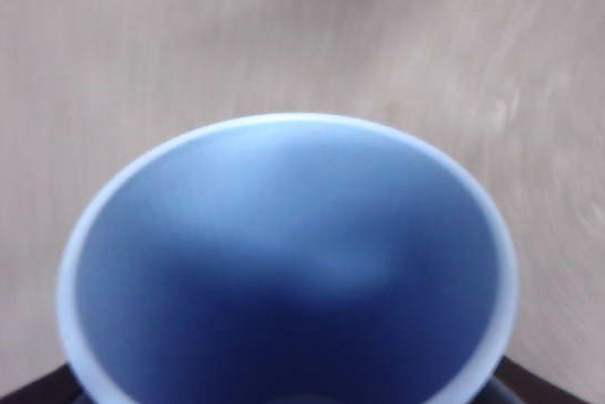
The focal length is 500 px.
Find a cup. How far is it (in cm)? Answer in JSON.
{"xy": [288, 285], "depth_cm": 13.3}
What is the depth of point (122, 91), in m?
0.176
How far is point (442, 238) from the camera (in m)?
0.098
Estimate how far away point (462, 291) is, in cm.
9.2
